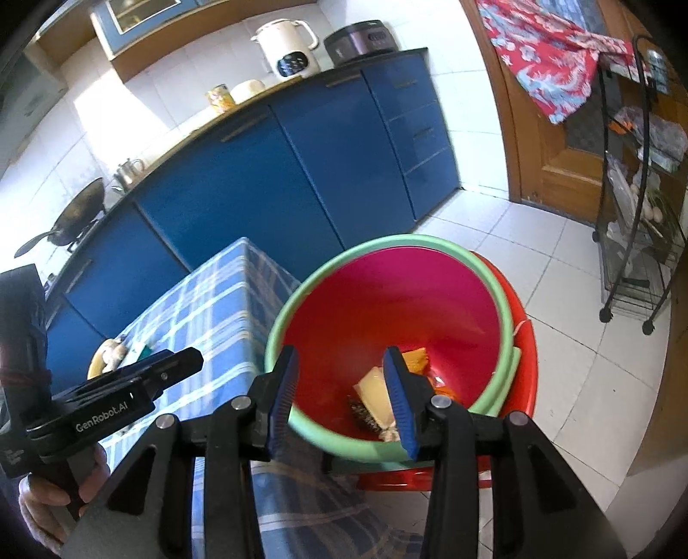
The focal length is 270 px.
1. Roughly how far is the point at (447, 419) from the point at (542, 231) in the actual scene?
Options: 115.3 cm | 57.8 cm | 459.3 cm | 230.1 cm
115.3 cm
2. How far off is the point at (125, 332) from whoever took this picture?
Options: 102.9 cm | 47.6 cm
47.6 cm
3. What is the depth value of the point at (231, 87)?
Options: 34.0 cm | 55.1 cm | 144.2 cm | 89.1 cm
89.1 cm
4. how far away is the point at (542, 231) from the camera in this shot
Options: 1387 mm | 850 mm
850 mm
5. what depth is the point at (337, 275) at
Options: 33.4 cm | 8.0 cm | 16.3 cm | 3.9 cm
33.4 cm
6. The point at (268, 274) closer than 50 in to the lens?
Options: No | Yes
Yes
